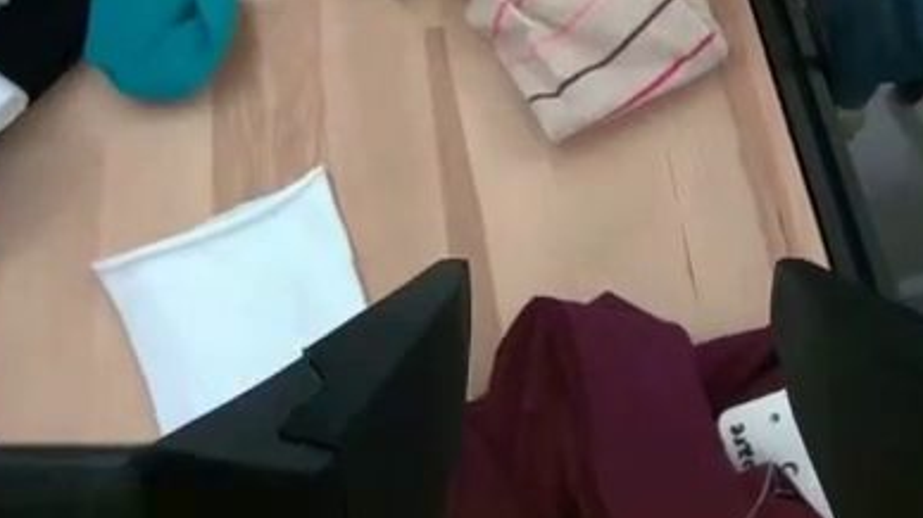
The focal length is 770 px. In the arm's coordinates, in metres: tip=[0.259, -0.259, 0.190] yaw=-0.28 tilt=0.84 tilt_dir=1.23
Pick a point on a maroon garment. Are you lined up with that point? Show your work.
Maroon garment: at (603, 500)
Spot straight below the gripper: (548, 447)
Error right in the image ≈ 0.014 m
Error up in the image ≈ -0.017 m
Image right, in the arm's axes = (cos(yaw), sin(yaw)) = (cos(-0.28), sin(-0.28)) = (0.961, -0.276)
Image up, in the arm's axes = (-sin(yaw), cos(yaw)) = (0.276, 0.961)
Move = error right · image right + error up · image up = 0.014 · (0.961, -0.276) + (-0.017) · (0.276, 0.961) = (0.009, -0.020) m
Goal = tip + move = (0.259, -0.259) + (0.009, -0.020) = (0.268, -0.279) m
Distance to move = √(0.009² + (-0.020)²) = 0.022 m
Lined up (within 0.02 m)? 0.022 ≥ 0.02, so no
